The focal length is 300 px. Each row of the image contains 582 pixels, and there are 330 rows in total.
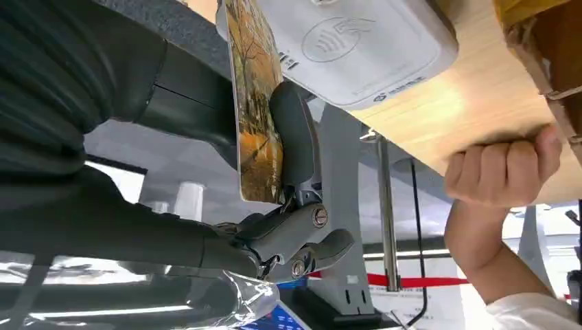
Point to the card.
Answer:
(259, 103)

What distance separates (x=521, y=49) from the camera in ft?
0.378

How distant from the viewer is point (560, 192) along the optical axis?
0.464m

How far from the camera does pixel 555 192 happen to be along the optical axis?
46.1 centimetres

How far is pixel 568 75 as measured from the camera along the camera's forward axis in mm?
121

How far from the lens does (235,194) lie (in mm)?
3409

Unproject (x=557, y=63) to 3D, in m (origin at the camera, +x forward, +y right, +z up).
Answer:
(0.125, 0.113, 0.044)

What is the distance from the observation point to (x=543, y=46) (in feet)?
0.430

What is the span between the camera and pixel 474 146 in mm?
346

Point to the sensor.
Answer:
(357, 45)

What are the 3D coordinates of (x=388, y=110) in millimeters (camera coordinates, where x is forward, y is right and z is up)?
(289, 95, 56)

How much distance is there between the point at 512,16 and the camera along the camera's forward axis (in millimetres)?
120
